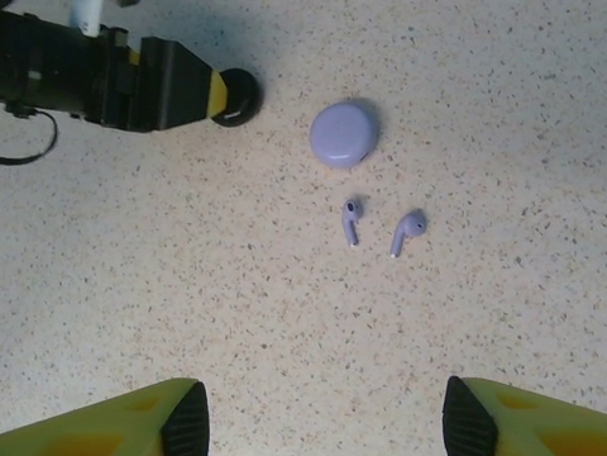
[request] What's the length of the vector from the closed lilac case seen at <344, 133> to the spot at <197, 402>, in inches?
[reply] A string stretched from the closed lilac case seen at <344, 133> to the spot at <197, 402> would measure 11.2 in.
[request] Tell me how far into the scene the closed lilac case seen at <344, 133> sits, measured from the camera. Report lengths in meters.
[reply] Along the camera's viewing axis, the closed lilac case seen at <344, 133> is 0.351 m out.
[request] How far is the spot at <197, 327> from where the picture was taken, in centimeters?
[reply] The distance from the camera to the spot at <197, 327> is 37.8 cm.
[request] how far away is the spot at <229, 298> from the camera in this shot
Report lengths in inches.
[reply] The spot at <229, 298> has a depth from the camera of 14.7 in.
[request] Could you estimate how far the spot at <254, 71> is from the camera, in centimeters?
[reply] The spot at <254, 71> lies at roughly 41.6 cm from the camera.
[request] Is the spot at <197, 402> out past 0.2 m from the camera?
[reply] no
